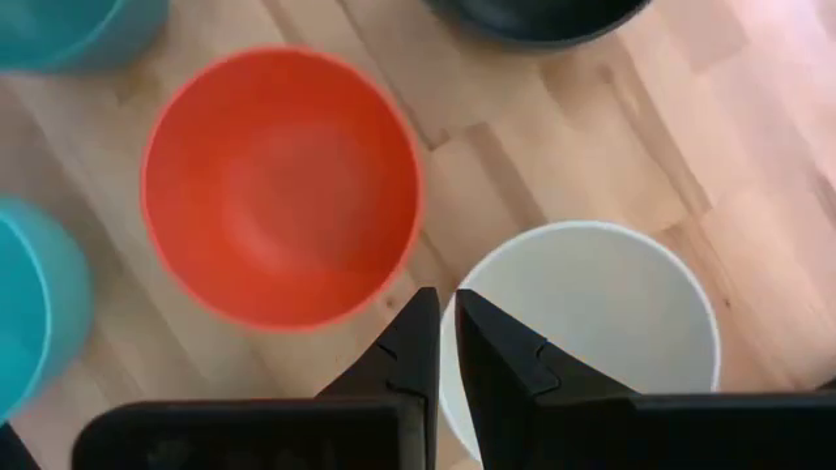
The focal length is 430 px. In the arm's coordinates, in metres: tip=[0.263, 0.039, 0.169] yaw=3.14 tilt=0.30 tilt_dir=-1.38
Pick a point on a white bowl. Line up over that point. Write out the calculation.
White bowl: pixel (594, 328)
Spot straight below the gripper: (448, 242)
Offset right in the picture ≈ 0.098 m
Offset up in the picture ≈ -0.056 m
Picture right, in the arm's axes = (cos(yaw), sin(yaw)) = (cos(3.14), sin(3.14)) = (-1.000, 0.002)
Picture up, in the arm's axes = (-sin(yaw), cos(yaw)) = (-0.002, -1.000)
Move = offset right * picture right + offset up * picture up = 0.098 * (-1.000, 0.002) + (-0.056) * (-0.002, -1.000) = (-0.098, 0.056) m
Target = tip + move = (0.263, 0.039) + (-0.098, 0.056) = (0.165, 0.095) m
Distance to move = sqrt((-0.098)^2 + 0.056^2) = 0.113 m
Lined up to begin with (within 0.02 m)? 0.113 >= 0.02, so no
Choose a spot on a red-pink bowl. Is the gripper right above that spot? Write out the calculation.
Red-pink bowl: pixel (281, 184)
Spot straight below the gripper: (448, 242)
Offset right in the picture ≈ -0.113 m
Offset up in the picture ≈ 0.040 m
Picture right, in the arm's axes = (cos(yaw), sin(yaw)) = (cos(3.14), sin(3.14)) = (-1.000, 0.002)
Picture up, in the arm's axes = (-sin(yaw), cos(yaw)) = (-0.002, -1.000)
Move = offset right * picture right + offset up * picture up = -0.113 * (-1.000, 0.002) + 0.040 * (-0.002, -1.000) = (0.113, -0.040) m
Target = tip + move = (0.263, 0.039) + (0.113, -0.040) = (0.376, -0.001) m
Distance to move = sqrt(0.113^2 + (-0.040)^2) = 0.120 m
Lined up (within 0.02 m)? 0.120 >= 0.02, so no
